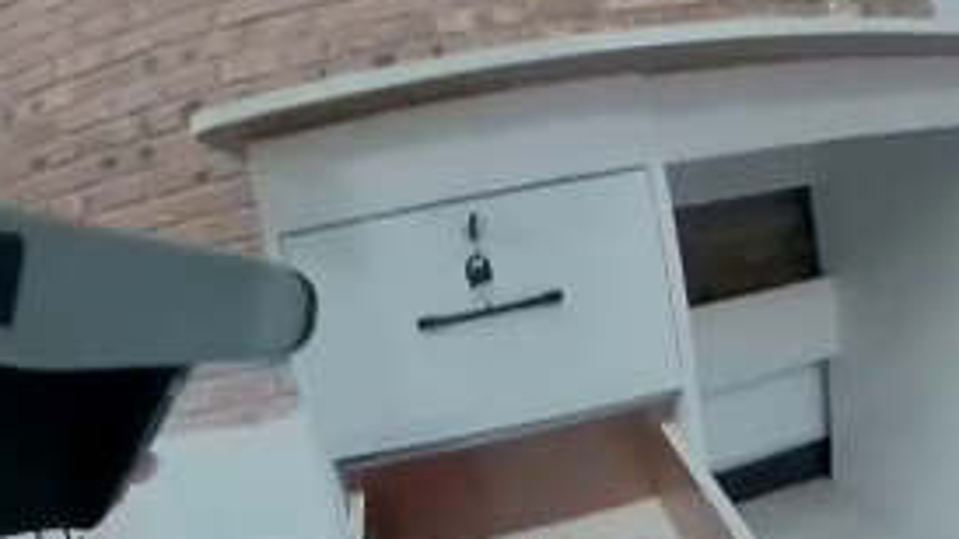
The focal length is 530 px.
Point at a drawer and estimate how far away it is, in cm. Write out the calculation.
Location: (390, 383)
Edges: (459, 200), (506, 430)
Span in pixels = √((506 - 459)² + (430 - 200)²) = 235 px
Actual span ≈ 19.0 cm
Depth = focal length · actual span / span in pixels = 530 · 19.0 / 235 = 42.9 cm
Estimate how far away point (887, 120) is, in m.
0.431
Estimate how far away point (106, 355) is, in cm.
10.4
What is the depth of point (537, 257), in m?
0.413
